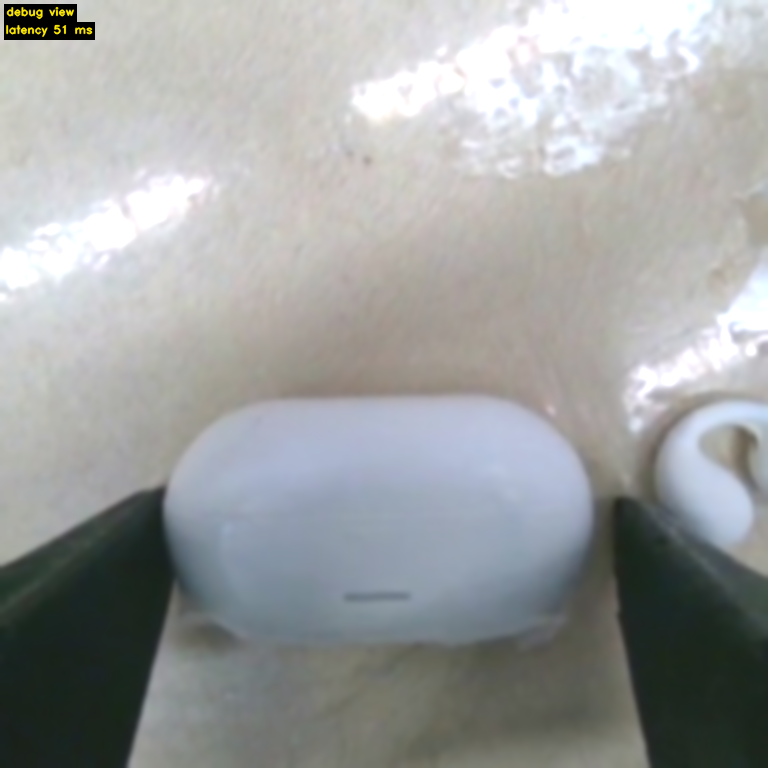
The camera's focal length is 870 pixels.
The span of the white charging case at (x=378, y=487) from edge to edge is 4cm.
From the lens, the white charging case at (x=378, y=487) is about 13cm away.
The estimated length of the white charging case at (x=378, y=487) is 6cm.
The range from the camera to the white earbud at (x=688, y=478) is 14cm.
